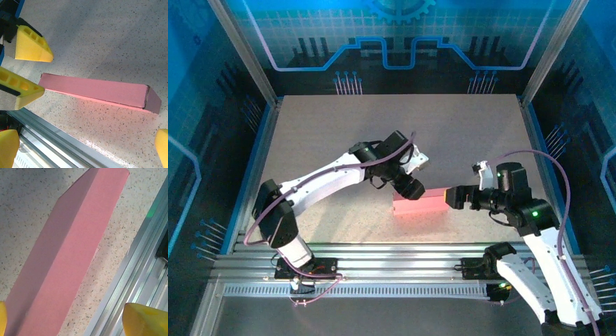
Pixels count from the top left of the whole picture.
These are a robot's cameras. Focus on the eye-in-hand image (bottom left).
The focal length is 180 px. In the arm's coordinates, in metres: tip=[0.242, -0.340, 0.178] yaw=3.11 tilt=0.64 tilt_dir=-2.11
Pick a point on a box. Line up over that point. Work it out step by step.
Box: pixel (71, 248)
Going straight down, the gripper lands at: (49, 299)
Gap right in the picture ≈ 0.018 m
Gap up in the picture ≈ 0.036 m
Picture right, in the arm's axes = (cos(yaw), sin(yaw)) = (cos(3.11), sin(3.11)) = (-1.000, 0.032)
Picture up, in the arm's axes = (-sin(yaw), cos(yaw)) = (-0.032, -1.000)
Move = gap right · picture right + gap up · picture up = 0.018 · (-1.000, 0.032) + 0.036 · (-0.032, -1.000) = (-0.019, -0.035) m
New position = tip + move = (0.242, -0.340) + (-0.019, -0.035) = (0.223, -0.375) m
Length of the move = √((-0.019)² + (-0.035)²) = 0.040 m
Already lined up (within 0.02 m)? 0.040 ≥ 0.02, so no
